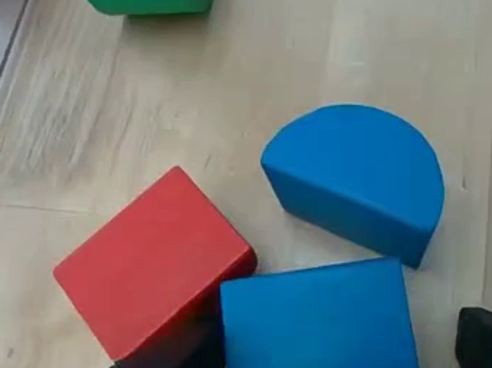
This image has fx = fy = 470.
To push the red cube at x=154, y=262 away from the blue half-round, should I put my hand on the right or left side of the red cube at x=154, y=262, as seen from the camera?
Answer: right
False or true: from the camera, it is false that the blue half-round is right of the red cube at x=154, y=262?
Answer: false
